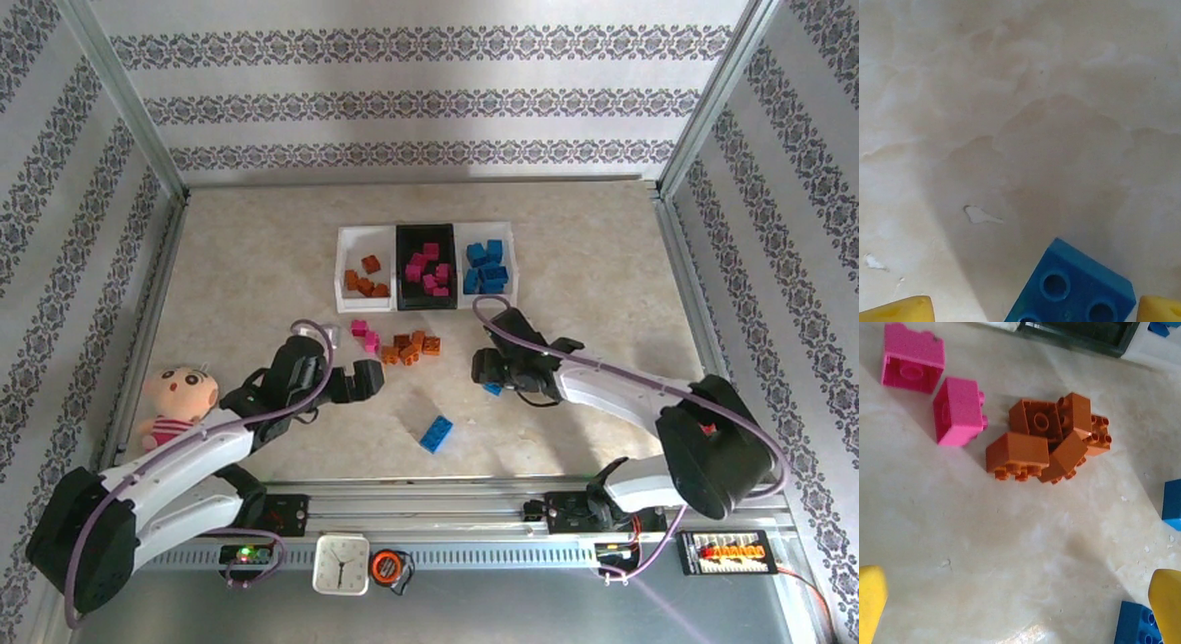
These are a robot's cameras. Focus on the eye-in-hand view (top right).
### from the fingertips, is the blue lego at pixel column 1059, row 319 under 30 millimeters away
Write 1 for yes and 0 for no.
1

